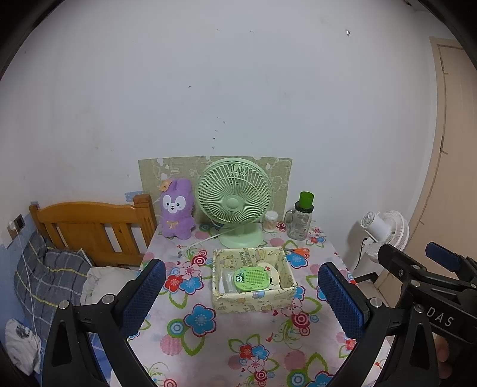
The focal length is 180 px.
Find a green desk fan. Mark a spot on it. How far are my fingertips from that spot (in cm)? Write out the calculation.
Where the fingertips would meet: at (240, 256), depth ~ 13.1 cm
Green desk fan: at (234, 192), depth ~ 47.9 cm
Ahead = object depth - fingertip depth = 47.9 - 13.1 = 34.8 cm
Right of the fingertips ~ -1.6 cm
Down from the fingertips ~ -7.6 cm
Total distance = sqrt(ahead**2 + right**2 + down**2) = sqrt(34.8**2 + (-1.6)**2 + (-7.6)**2) = 35.7 cm
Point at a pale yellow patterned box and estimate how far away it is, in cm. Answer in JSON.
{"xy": [231, 258], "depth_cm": 50.8}
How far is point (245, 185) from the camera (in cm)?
46.7
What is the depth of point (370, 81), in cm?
50.5
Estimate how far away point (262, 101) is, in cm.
55.8
